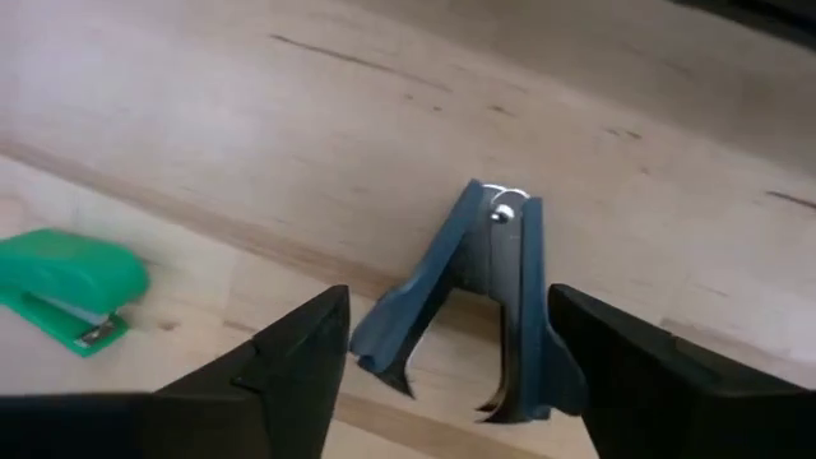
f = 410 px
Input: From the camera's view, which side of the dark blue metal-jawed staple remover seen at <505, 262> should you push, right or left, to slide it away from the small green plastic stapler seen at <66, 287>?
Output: Left.
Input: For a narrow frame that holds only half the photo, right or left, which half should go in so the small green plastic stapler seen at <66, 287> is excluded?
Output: Right.
